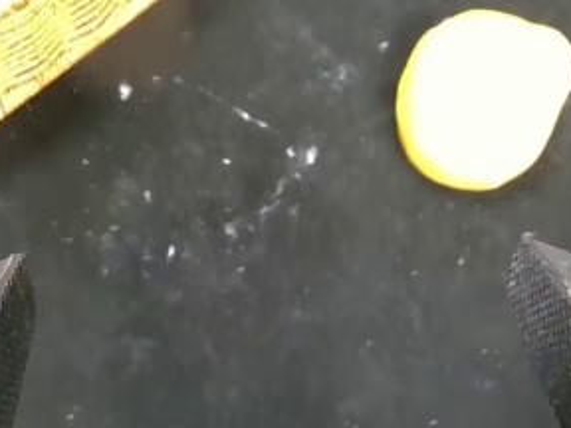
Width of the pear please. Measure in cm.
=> about 6.6 cm
